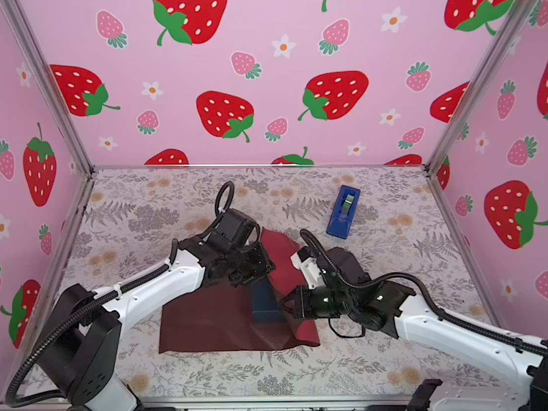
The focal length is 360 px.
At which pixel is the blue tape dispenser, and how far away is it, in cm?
(341, 219), 102.0 cm
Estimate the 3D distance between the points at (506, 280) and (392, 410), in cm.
46.4
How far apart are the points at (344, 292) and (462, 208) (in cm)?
72.5
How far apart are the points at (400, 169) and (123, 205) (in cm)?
93.2
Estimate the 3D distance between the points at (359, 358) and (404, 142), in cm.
72.6
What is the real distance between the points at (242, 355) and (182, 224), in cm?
42.0
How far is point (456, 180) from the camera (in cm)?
120.0
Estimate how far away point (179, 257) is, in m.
0.603
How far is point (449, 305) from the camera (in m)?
0.927
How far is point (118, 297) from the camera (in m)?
0.485
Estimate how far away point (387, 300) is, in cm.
59.1
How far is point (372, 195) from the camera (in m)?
1.170
